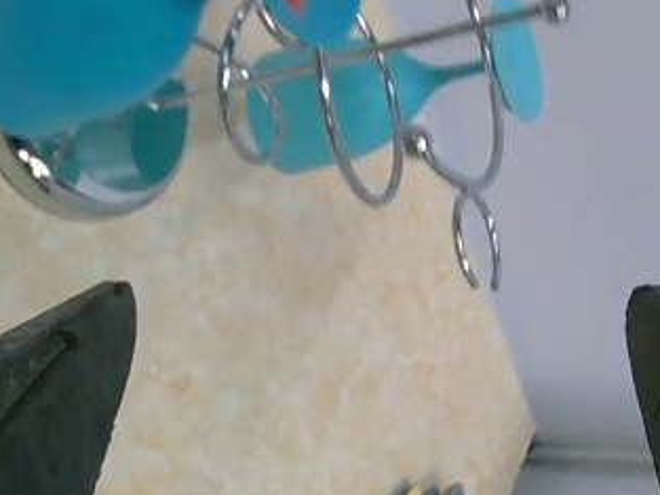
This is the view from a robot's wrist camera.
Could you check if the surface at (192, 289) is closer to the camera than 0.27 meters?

no

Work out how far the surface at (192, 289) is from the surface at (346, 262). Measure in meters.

approx. 0.184 meters

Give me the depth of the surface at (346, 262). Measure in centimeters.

approx. 72.3 centimeters

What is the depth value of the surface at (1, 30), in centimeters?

approx. 34.0 centimeters

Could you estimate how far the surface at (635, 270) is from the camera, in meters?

approx. 0.868 meters

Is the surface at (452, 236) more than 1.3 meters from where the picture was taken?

no

